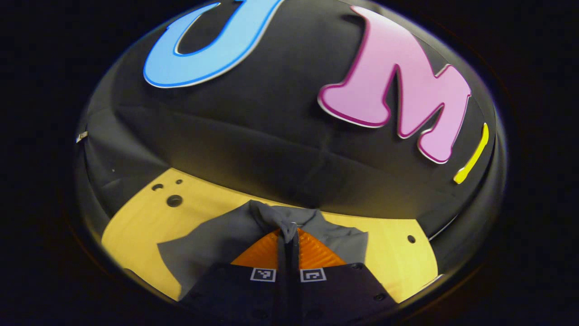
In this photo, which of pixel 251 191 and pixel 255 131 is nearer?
pixel 255 131

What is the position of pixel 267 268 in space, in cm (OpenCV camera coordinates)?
(-1.3, 7.2, 6.8)

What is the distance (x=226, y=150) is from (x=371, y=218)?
20.24 inches

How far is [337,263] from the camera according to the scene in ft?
0.23

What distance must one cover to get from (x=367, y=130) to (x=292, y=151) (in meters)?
0.13

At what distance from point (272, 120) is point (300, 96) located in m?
0.06

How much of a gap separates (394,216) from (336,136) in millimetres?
465

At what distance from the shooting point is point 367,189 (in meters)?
0.30

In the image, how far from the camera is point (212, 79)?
6.50 inches

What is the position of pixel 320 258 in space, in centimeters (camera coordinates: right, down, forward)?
(2.1, 7.3, 7.9)

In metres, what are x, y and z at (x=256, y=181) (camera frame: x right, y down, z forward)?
(-0.078, 0.043, 0.335)

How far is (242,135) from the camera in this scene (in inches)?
9.39

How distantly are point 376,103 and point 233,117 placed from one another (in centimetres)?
22.5

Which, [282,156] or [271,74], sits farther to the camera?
[282,156]

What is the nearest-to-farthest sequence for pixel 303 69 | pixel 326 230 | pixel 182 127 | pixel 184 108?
pixel 303 69
pixel 184 108
pixel 182 127
pixel 326 230

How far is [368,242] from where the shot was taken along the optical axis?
32.3cm

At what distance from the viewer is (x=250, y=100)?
192 mm

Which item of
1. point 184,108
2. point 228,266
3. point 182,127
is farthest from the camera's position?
point 182,127

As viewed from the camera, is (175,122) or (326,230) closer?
(175,122)

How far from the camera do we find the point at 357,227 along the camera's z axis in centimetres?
37.9

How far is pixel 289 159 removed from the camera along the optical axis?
265mm

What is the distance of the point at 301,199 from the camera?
0.37 meters

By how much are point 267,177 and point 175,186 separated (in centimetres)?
33.1
